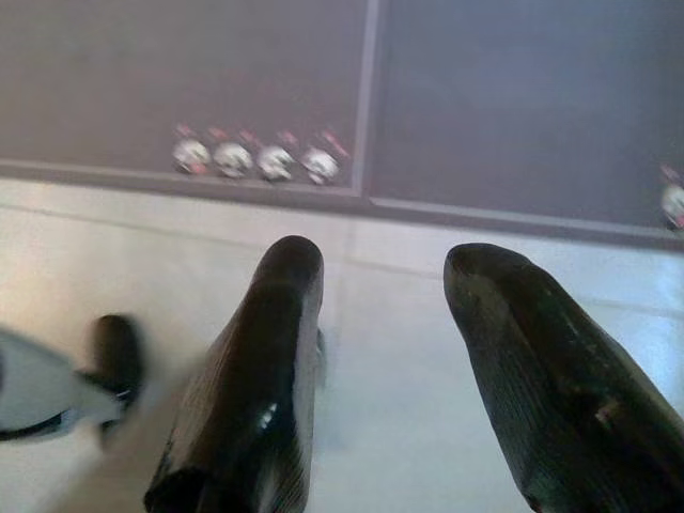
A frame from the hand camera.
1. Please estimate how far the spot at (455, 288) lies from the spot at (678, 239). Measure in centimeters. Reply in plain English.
Straight-line distance, the spot at (455, 288) to the spot at (678, 239): 69.5 cm.
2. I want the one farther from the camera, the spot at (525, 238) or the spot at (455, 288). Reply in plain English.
Looking at the spot at (525, 238) and the spot at (455, 288), the one further back is the spot at (525, 238).
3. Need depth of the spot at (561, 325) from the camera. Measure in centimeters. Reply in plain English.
Measured from the camera, the spot at (561, 325) is 6.4 cm away.
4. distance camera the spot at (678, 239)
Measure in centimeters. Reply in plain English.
From the lens, the spot at (678, 239) is about 61.6 cm away.
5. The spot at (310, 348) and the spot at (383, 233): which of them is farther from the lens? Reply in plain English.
Of the spot at (310, 348) and the spot at (383, 233), the camera is farther from the spot at (383, 233).
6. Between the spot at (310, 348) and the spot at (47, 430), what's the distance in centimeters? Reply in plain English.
In the real scene, the spot at (310, 348) and the spot at (47, 430) are separated by 48.0 cm, point to point.
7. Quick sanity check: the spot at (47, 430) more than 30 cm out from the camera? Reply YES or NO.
YES
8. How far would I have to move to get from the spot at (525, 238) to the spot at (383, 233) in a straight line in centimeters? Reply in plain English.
The direct distance between the spot at (525, 238) and the spot at (383, 233) works out to 20.8 cm.
